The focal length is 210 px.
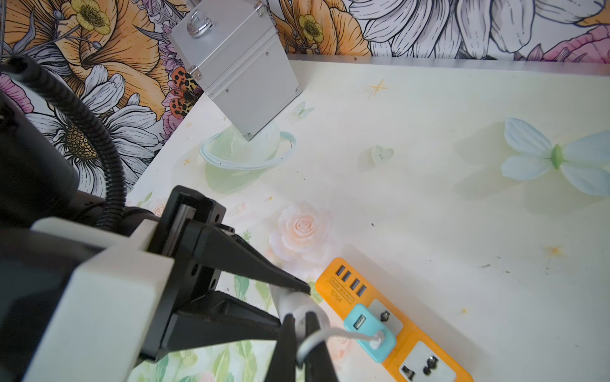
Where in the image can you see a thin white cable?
[343, 333]

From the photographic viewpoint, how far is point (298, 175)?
15.07 inches

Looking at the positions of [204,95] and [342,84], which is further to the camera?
[204,95]

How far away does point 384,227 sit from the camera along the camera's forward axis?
0.29 meters

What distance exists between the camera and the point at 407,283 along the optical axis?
25.2cm

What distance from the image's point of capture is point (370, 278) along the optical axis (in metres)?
0.27

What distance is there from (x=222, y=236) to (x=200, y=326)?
4.9 cm

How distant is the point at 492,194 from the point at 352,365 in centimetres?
25.0

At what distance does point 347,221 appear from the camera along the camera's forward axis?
314mm

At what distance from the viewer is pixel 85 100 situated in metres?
0.52

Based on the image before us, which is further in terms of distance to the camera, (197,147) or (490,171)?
(197,147)

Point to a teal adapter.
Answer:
(369, 330)

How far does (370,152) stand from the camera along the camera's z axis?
345 mm

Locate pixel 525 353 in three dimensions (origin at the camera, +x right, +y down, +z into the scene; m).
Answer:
(0.208, 0.131, 0.195)

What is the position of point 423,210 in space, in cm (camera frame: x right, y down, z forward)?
(16.2, 1.3, 27.8)

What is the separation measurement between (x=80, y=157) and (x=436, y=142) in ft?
2.60

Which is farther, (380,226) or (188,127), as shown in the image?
(188,127)

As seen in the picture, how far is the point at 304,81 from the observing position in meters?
0.48

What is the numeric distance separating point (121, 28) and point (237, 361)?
0.73m
